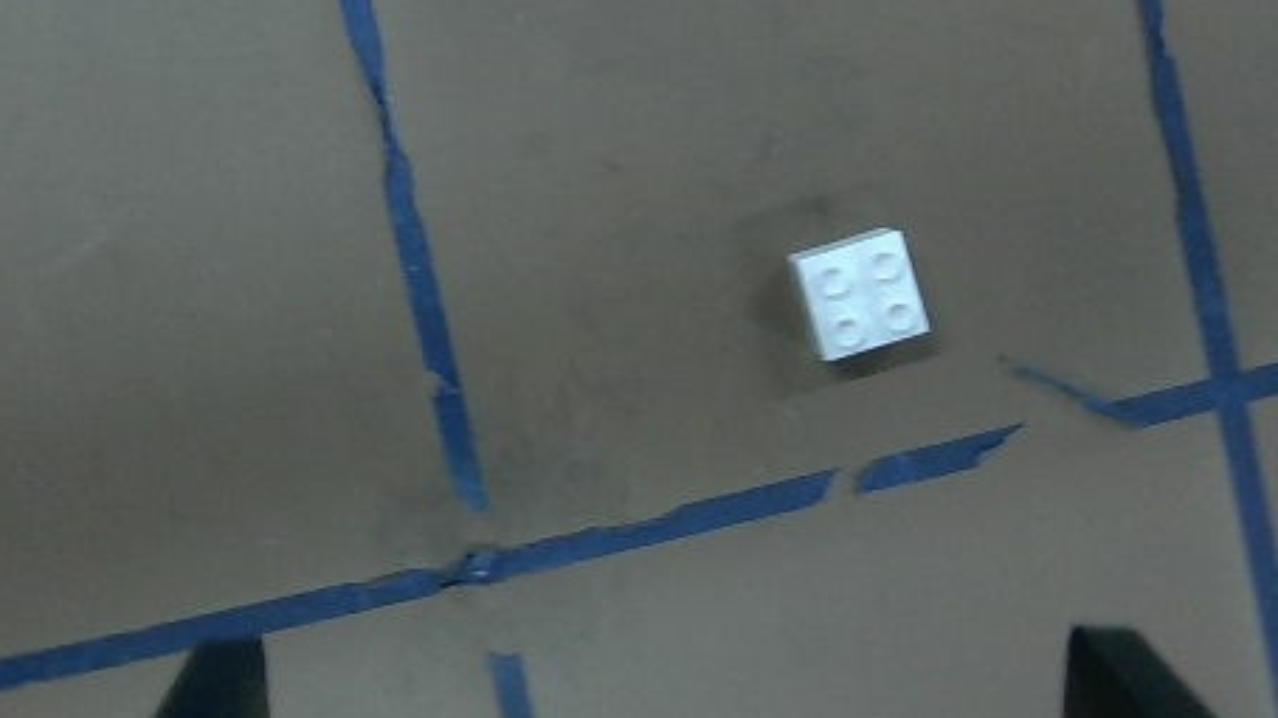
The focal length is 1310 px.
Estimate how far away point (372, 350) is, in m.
0.41
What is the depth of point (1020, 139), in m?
0.41
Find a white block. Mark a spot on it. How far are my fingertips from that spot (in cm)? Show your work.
Where the fingertips would meet: at (659, 665), depth ≈ 16.0 cm
White block: at (859, 294), depth ≈ 38.8 cm
Ahead = object depth − fingertip depth = 38.8 − 16.0 = 22.8 cm
Right of the fingertips ≈ 7.6 cm
Down from the fingertips ≈ -2.8 cm
Distance = √(ahead² + right² + down²) = √(22.8² + 7.6² + (-2.8)²) = 24.2 cm
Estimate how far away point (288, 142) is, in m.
0.41
